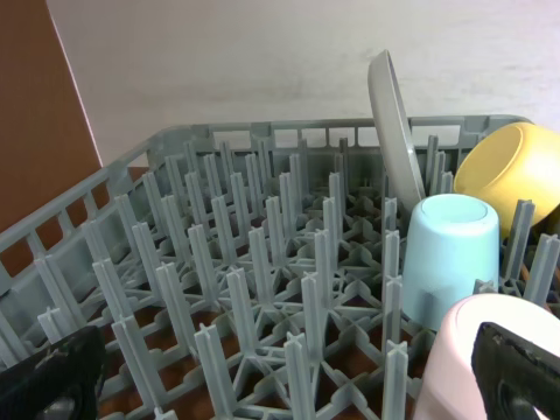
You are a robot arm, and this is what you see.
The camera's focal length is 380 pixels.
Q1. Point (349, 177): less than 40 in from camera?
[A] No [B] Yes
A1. [B]

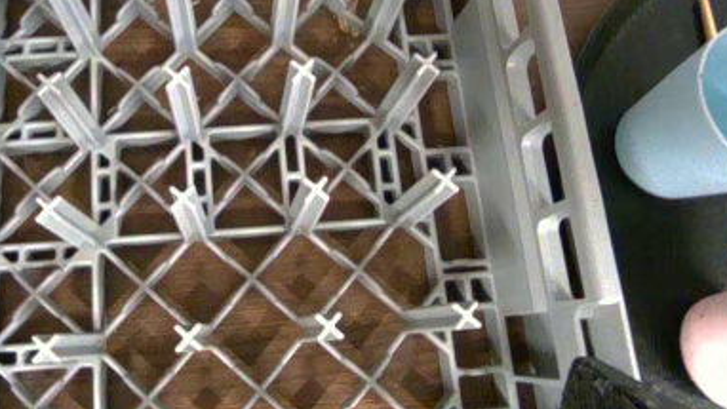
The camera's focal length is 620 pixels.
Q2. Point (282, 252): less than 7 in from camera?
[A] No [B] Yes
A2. [A]

